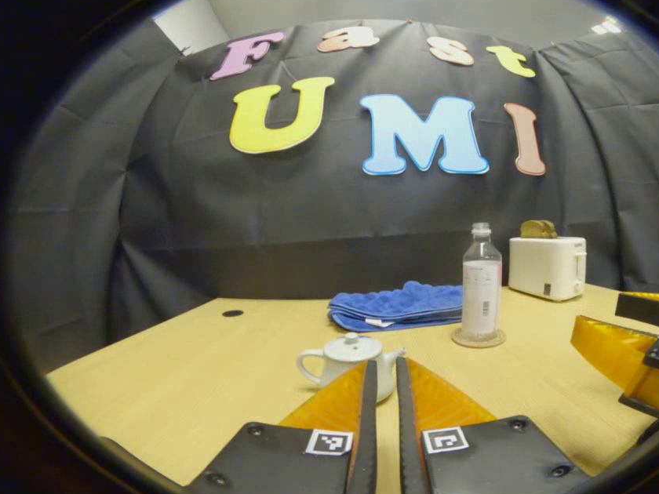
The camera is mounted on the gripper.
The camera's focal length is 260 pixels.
Along the camera's viewing axis, the table @ (x=192, y=372) is 28.6 centimeters out.
In this image, the depth of the spot at (x=337, y=259) is roughly 68.8 centimeters.
Measured from the camera, the spot at (x=386, y=273) is 67.9 centimeters away.
The segment joining the spot at (x=460, y=275) and the table @ (x=192, y=372) has a length of 70.7 centimeters.
A string stretched from the spot at (x=195, y=367) to the spot at (x=185, y=179) would measure 65.7 centimeters.
The camera is separated from the spot at (x=460, y=275) by 65.4 centimeters.
The spot at (x=185, y=179) has a depth from the camera of 70.4 centimeters.
Of the two, the spot at (x=190, y=349) and the spot at (x=243, y=190), the farther is the spot at (x=243, y=190).
